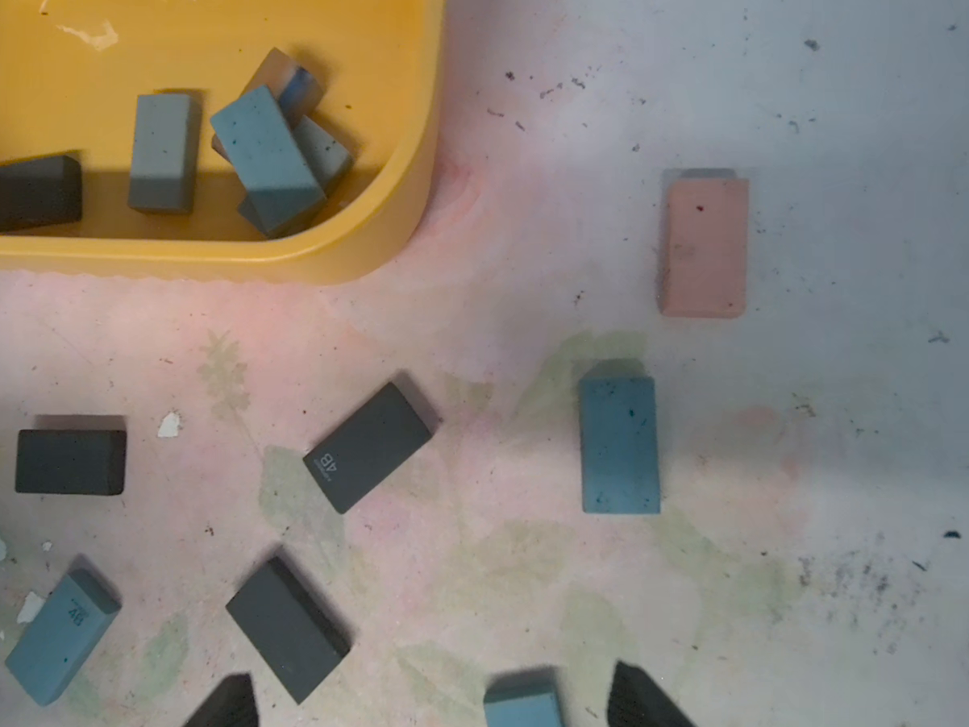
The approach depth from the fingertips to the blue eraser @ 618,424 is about 10.0 cm.
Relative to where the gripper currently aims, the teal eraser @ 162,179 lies 10.7 cm to the left and 5.7 cm up.
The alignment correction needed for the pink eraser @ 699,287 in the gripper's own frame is 9.6 cm to the right and 3.1 cm up.
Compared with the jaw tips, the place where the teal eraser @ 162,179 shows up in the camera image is higher.
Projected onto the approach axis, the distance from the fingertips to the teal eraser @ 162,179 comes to 17.1 cm.
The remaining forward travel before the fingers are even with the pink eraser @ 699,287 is 12.0 cm.
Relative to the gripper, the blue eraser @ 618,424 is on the right.
